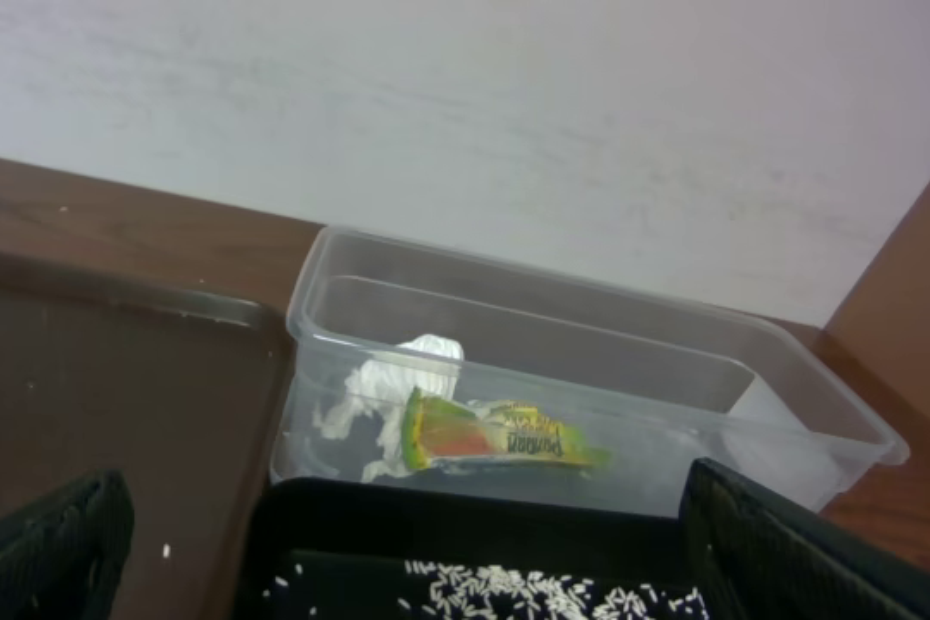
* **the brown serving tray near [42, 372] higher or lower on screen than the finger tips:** Higher.
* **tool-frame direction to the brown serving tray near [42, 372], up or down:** Down.
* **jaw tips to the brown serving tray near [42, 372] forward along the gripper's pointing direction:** 212 millimeters.
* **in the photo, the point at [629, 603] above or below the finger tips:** Below.
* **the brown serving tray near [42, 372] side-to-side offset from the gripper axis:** Left 212 millimeters.
